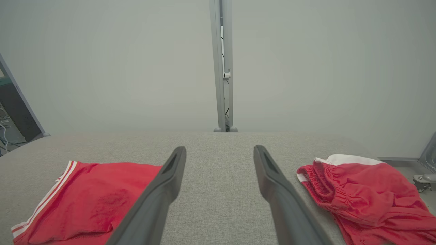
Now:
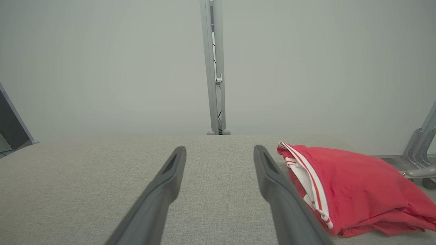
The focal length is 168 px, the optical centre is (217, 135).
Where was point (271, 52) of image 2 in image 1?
[282, 46]
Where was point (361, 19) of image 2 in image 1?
[381, 11]
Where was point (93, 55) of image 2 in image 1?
[101, 49]
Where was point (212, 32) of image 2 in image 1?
[221, 25]
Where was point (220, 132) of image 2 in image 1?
[228, 129]
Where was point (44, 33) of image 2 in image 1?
[53, 27]
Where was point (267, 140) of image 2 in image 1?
[275, 139]
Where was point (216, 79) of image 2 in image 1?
[224, 74]
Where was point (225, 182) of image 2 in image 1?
[229, 184]
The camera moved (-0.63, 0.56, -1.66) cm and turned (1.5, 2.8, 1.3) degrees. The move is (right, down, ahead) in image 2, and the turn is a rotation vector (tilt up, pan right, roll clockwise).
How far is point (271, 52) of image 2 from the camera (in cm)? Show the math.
In image 1: (282, 46)
Lens distortion: small
Corrected for the turn = (282, 46) rotated by (-1.5, -2.8, -1.3) degrees = (270, 52)
Disparity in x = 270 - 271 = -1 px, too small to triangulate
Depth ≈ 67.2 cm
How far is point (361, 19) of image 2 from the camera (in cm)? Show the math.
In image 1: (381, 11)
Lens distortion: too large to triangulate
Depth ≈ 60.0 cm
